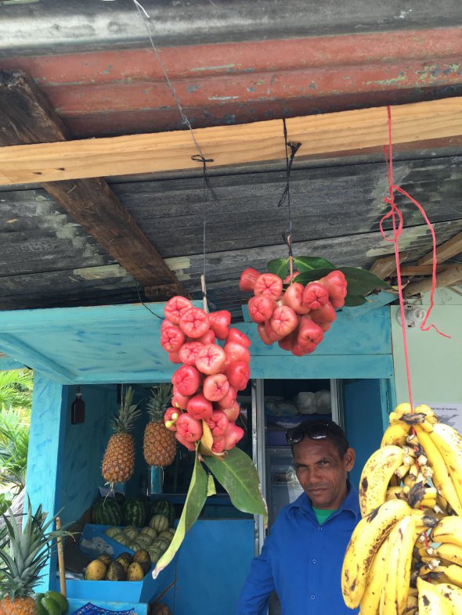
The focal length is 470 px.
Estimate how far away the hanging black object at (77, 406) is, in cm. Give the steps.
Edge pixels: (78, 387), (77, 425)
True size ≈ 33.8 cm
Size in pixels = sqrt((78 - 77)^2 + (425 - 387)^2) = 38 px
Distance = focal length * true size / size in pixels = 470 * 33.8 / 38 = 418.1 cm
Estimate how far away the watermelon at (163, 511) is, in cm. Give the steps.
Edge pixels: (170, 502), (170, 525)
True size ≈ 22.6 cm
Size in pixels = 525 - 502 = 23 px
Distance = focal length * true size / size in pixels = 470 * 22.6 / 23 = 461.8 cm
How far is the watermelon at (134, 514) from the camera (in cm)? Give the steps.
Edge pixels: (136, 497), (136, 527)
True size ≈ 28.2 cm
Size in pixels = 527 - 497 = 30 px
Distance = focal length * true size / size in pixels = 470 * 28.2 / 30 = 441.8 cm
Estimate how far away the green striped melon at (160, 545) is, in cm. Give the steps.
Edge pixels: (167, 538), (159, 553)
True size ≈ 14.6 cm
Size in pixels = sqrt((167 - 159)^2 + (553 - 538)^2) = 17 px
Distance = focal length * true size / size in pixels = 470 * 14.6 / 17 = 403.6 cm
